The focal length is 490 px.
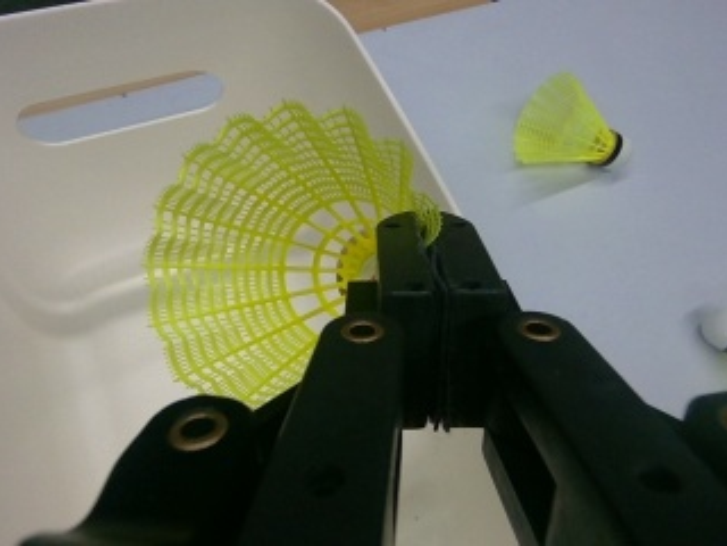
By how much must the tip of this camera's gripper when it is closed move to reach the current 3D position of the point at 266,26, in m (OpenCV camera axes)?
(-0.050, -0.097, 0.098)

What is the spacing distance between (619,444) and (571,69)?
0.418 m

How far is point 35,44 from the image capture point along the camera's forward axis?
0.180 metres

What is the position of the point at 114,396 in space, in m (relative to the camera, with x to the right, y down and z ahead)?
(-0.130, 0.065, 0.264)

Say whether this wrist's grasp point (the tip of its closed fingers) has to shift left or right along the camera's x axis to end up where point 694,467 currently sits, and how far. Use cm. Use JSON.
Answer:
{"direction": "right", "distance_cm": 2.5}

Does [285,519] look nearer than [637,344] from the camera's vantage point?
Yes

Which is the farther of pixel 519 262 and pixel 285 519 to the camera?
pixel 519 262

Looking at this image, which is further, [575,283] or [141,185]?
[575,283]

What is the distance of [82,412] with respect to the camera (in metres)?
0.259

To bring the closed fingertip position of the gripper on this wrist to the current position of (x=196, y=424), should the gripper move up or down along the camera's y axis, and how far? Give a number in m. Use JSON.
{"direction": "down", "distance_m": 0.024}

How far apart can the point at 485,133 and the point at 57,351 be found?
307 mm

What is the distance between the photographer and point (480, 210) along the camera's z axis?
13.28 inches

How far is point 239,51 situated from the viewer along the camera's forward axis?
21.3 centimetres

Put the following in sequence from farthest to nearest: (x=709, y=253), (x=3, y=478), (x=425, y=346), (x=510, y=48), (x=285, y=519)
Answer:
(x=510, y=48) → (x=709, y=253) → (x=3, y=478) → (x=425, y=346) → (x=285, y=519)

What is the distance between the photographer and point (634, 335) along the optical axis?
1.029ft

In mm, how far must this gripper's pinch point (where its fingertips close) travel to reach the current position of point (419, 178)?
71

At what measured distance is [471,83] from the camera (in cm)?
38.1

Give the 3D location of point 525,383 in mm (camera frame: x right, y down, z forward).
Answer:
(22, 15, 67)

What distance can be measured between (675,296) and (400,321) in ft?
1.049

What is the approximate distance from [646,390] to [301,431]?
0.309 m

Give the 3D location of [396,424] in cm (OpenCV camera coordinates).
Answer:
(0.4, 1.9, 6.1)

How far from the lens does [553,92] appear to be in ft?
1.107

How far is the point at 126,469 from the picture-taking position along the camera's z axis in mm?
58

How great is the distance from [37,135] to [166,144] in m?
0.139

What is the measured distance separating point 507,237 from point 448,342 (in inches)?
10.25

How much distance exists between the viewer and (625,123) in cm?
38.3

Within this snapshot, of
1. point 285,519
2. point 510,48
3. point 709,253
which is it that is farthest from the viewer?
point 510,48
